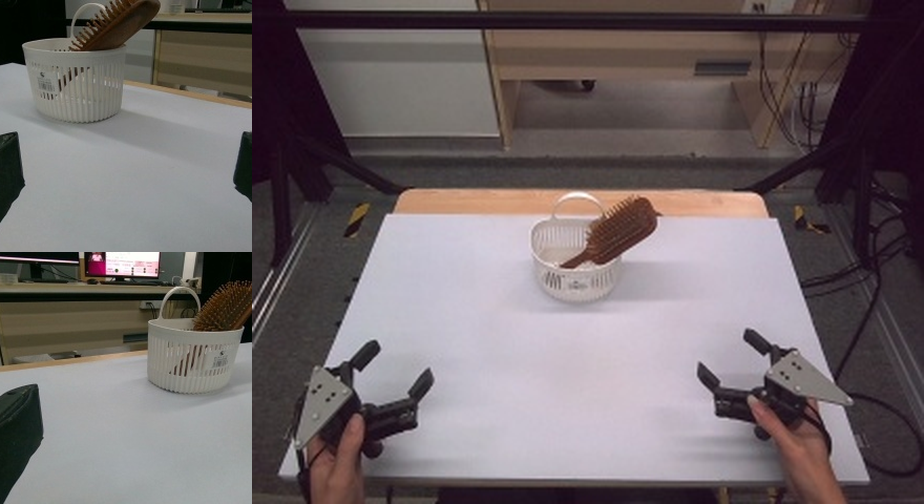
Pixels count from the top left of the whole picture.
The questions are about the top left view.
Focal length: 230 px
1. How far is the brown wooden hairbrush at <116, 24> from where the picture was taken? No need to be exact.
25 cm.
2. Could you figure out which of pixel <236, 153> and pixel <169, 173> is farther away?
Pixel <236, 153>.
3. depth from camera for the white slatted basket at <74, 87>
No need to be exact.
30 cm.
